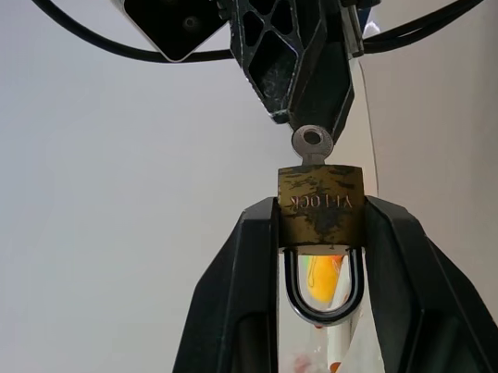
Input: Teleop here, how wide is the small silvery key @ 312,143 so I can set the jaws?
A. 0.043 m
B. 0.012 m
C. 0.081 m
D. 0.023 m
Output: B
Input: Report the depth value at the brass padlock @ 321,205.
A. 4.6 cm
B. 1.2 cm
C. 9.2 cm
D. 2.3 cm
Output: C
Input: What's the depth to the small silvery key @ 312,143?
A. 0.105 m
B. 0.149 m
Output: A
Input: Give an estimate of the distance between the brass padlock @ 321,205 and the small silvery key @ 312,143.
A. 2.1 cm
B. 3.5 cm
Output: A
